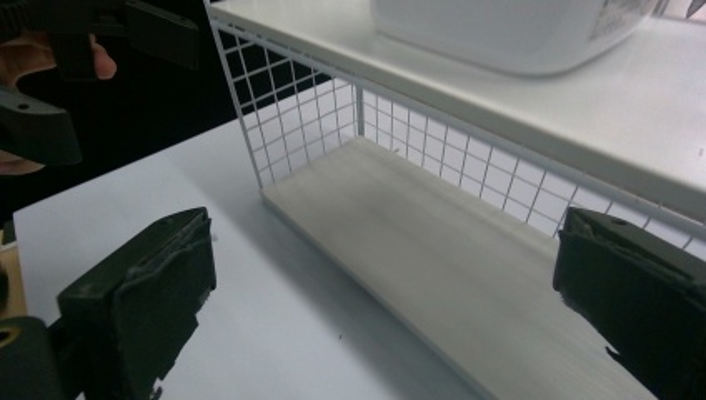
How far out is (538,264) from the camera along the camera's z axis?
303mm

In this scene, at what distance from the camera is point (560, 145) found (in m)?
0.120

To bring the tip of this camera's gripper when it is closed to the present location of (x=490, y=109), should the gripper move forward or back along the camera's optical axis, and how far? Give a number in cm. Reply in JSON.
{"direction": "forward", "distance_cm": 2.2}

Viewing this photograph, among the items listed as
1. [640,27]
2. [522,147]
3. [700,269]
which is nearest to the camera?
[700,269]

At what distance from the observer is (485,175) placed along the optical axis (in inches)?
16.03

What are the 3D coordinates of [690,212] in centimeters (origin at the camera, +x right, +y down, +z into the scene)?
(9.4, 0.4, 10.0)

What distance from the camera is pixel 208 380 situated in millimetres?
268

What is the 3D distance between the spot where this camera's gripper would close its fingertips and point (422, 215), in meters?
0.251

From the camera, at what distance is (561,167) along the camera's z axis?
0.400ft

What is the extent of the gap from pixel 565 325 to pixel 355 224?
0.624ft

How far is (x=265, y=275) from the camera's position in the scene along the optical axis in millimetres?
335

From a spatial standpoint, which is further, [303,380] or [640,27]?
[303,380]

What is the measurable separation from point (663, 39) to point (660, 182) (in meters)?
0.122

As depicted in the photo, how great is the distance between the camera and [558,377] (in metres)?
0.237

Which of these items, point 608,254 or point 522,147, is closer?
point 608,254

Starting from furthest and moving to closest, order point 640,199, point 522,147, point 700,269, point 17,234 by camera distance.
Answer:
point 17,234 → point 522,147 → point 640,199 → point 700,269

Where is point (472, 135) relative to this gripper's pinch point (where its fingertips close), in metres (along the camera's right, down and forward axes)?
(0.039, -0.032, 0.033)

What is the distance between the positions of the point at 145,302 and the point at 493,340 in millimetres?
254

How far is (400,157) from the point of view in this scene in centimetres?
43.0

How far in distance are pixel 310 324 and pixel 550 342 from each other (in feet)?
0.588

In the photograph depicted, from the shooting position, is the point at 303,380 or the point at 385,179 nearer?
the point at 303,380

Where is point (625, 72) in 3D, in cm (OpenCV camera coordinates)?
(11.5, -5.4, 15.1)

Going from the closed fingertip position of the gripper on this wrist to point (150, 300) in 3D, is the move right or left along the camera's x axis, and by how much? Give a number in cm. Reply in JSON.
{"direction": "left", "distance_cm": 4.4}

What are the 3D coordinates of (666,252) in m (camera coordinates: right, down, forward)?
(0.060, 0.010, 0.069)

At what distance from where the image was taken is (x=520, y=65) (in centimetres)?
14.5

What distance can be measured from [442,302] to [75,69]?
0.926ft

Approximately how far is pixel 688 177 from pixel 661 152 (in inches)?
0.49
